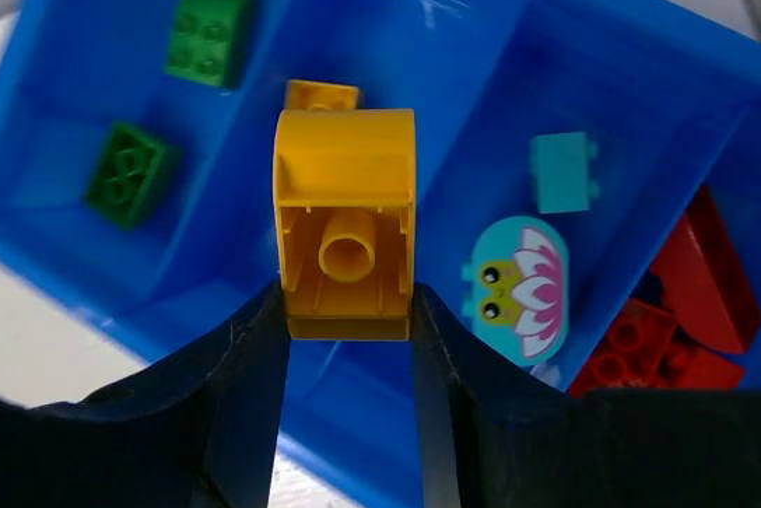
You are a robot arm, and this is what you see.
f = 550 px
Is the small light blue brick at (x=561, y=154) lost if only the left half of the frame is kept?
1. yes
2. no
1
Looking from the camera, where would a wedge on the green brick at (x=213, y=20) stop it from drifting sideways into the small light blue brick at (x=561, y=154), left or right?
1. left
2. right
2
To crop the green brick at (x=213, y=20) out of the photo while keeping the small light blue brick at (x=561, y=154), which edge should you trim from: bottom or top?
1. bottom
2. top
2
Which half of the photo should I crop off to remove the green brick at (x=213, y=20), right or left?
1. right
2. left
2
